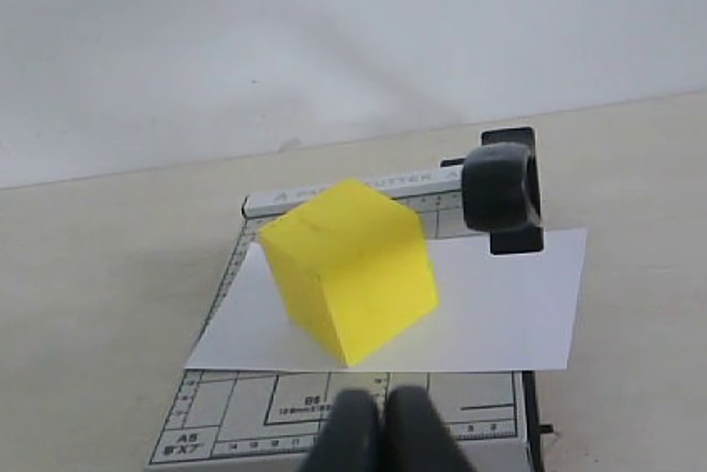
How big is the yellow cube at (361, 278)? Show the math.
Actual size ≈ 8.3 cm
Edges: (313, 198), (395, 334)
Size in pixels = √((395 - 313)² + (334 - 198)²) = 159 px
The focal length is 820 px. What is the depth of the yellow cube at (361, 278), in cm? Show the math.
Distance = focal length × actual size / size in pixels = 820 × 8.3 / 159 = 42.8 cm
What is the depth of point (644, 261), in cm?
49.2
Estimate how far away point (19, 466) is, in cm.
46.4
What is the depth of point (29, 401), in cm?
51.0
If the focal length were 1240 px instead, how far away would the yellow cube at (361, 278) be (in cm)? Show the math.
Distance = focal length × actual size / size in pixels = 1240 × 8.3 / 159 = 64.7 cm
